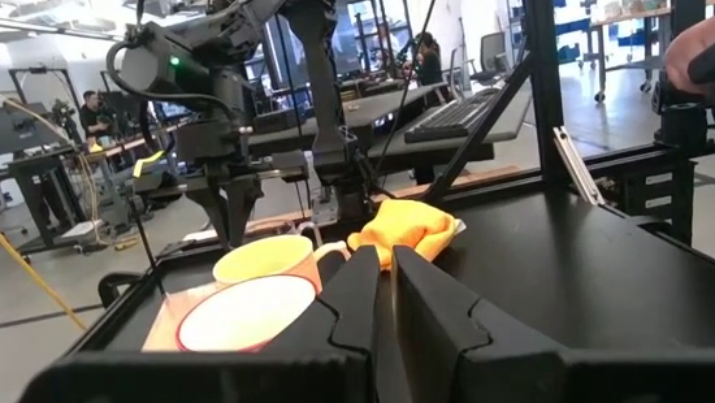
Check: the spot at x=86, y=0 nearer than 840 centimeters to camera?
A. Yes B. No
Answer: A. Yes
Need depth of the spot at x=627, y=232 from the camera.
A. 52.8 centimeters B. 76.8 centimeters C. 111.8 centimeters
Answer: A. 52.8 centimeters
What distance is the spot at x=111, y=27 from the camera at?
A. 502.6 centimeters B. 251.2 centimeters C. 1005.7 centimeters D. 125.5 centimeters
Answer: A. 502.6 centimeters
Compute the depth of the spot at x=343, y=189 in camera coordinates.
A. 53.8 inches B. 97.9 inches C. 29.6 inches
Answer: C. 29.6 inches
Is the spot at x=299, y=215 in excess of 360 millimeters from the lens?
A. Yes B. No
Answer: A. Yes
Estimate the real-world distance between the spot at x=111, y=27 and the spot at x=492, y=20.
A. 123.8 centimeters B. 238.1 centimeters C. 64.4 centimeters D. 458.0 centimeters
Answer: D. 458.0 centimeters
